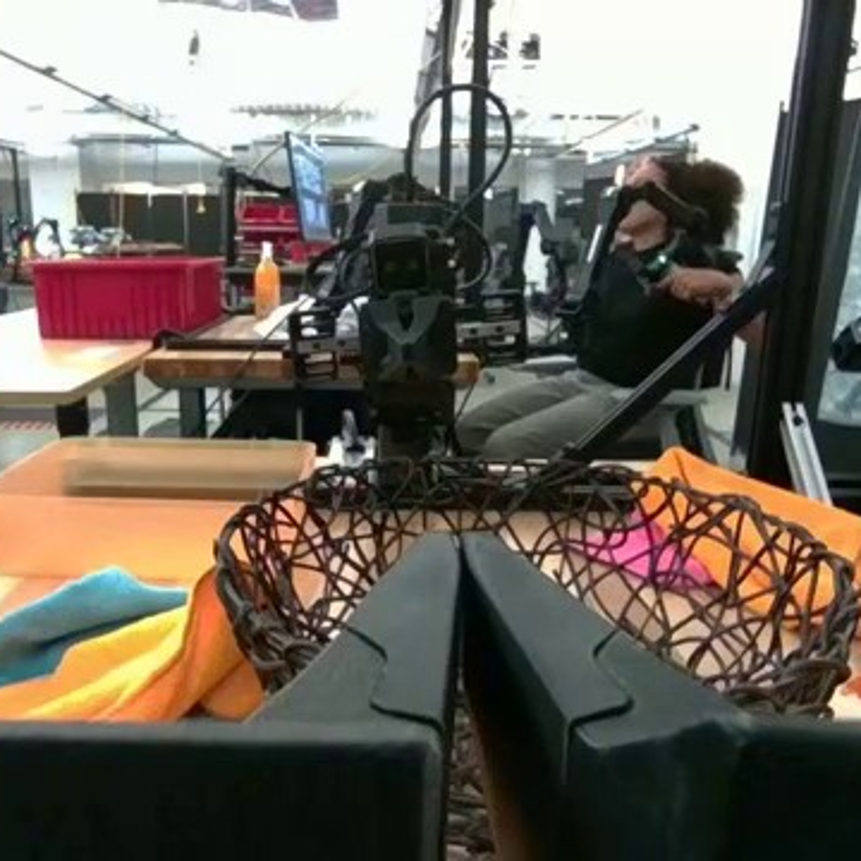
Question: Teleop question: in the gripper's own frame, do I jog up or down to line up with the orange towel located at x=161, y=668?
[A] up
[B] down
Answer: [B] down

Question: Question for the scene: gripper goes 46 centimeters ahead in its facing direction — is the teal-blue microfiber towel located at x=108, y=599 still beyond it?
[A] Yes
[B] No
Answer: [B] No

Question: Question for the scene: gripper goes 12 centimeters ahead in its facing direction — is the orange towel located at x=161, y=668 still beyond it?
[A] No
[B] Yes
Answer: [B] Yes

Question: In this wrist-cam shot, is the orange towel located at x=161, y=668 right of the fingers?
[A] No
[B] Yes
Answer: [A] No

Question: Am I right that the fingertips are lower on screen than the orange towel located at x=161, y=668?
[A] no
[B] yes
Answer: [A] no

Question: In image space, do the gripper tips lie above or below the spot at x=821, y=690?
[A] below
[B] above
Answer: [B] above

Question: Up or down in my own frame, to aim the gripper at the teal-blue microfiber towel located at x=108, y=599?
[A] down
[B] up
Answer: [A] down

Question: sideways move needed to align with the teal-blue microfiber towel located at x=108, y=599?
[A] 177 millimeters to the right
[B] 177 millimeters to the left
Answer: [B] 177 millimeters to the left

